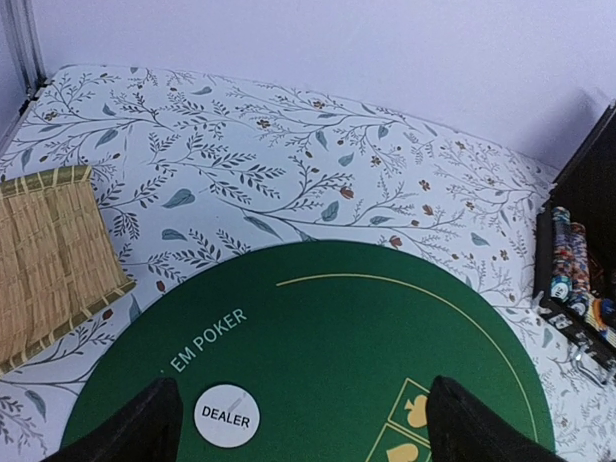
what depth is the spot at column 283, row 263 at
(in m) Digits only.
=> 0.30
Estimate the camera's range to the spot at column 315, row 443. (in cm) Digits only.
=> 22
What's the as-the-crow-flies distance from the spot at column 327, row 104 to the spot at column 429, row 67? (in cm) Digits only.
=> 15
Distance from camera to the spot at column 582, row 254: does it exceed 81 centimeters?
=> no
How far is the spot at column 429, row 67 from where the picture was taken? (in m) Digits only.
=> 0.41
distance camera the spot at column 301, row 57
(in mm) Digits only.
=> 398
